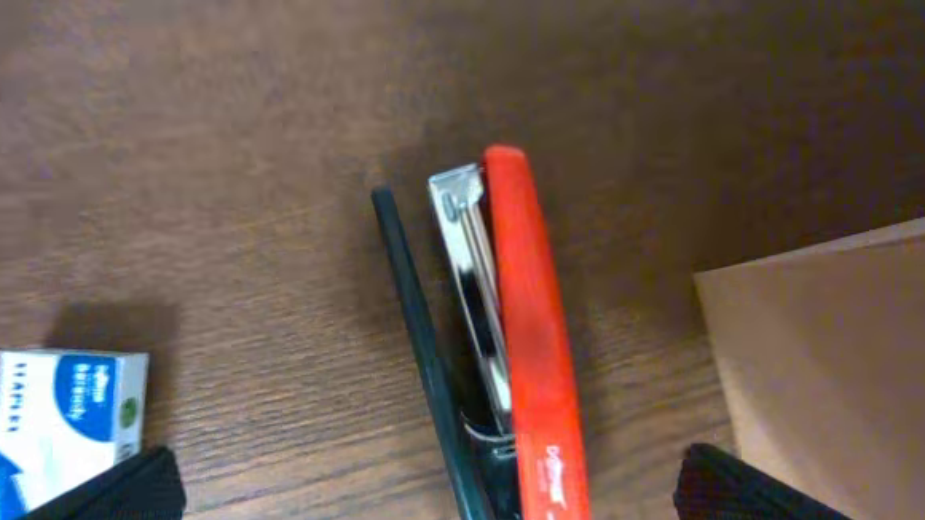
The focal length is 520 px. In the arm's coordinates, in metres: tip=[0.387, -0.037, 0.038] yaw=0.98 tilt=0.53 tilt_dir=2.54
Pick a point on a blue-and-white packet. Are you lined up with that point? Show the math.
Blue-and-white packet: at (69, 431)
Where the gripper would land: (432, 436)
Error right in the image: about -0.088 m
Error up in the image: about 0.000 m
Image right, in the arm's axes = (cos(yaw), sin(yaw)) = (cos(0.98), sin(0.98)) = (0.557, 0.830)
Image up, in the arm's axes = (-sin(yaw), cos(yaw)) = (-0.830, 0.557)
Move = error right * image right + error up * image up = -0.088 * (0.557, 0.830) + 0.000 * (-0.830, 0.557) = (-0.049, -0.073) m
New position = tip + move = (0.387, -0.037) + (-0.049, -0.073) = (0.338, -0.110) m
Distance to move = sqrt((-0.049)^2 + (-0.073)^2) = 0.088 m
Lined up (within 0.02 m)? 0.088 >= 0.02, so no
